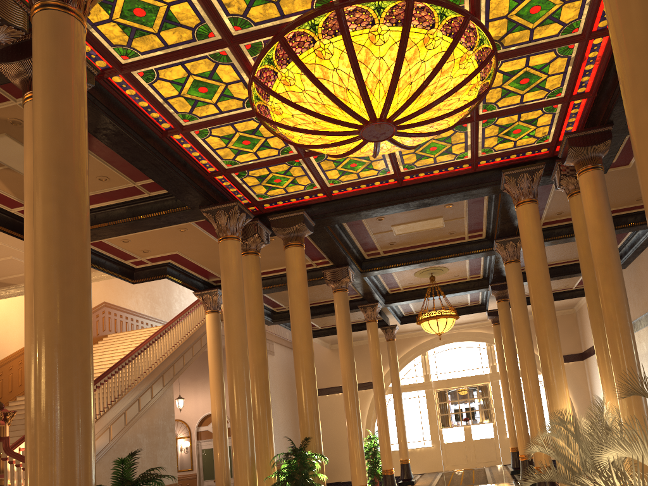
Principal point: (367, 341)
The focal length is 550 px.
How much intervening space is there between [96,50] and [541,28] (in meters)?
4.68

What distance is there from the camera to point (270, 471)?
901 centimetres

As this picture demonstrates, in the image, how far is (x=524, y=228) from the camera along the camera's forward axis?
8.75 meters

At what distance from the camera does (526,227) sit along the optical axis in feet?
28.7

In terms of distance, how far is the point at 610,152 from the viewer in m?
8.60

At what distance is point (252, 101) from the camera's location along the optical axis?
21.7ft

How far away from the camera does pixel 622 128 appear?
25.9ft

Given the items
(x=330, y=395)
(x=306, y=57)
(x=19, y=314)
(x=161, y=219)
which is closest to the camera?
(x=306, y=57)

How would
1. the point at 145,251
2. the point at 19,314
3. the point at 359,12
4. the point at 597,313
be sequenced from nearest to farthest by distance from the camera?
the point at 359,12, the point at 597,313, the point at 145,251, the point at 19,314

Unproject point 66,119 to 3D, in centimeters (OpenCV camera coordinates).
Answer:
(-214, -156, 388)

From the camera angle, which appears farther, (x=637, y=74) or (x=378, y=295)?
(x=378, y=295)

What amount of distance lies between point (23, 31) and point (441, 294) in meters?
13.4

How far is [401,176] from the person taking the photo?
29.8 feet

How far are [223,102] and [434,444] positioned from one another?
64.7 ft

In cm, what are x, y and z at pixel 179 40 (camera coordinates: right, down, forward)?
(-195, -305, 559)

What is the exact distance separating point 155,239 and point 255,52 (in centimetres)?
569

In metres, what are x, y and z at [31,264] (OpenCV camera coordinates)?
(-2.87, -0.65, 4.68)

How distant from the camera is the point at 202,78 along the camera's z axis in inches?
244

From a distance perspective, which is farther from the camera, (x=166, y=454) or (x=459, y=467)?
(x=459, y=467)

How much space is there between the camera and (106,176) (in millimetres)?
8106

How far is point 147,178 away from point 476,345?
18.5 m

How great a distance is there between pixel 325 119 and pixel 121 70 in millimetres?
2224

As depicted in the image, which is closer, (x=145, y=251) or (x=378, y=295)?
(x=145, y=251)
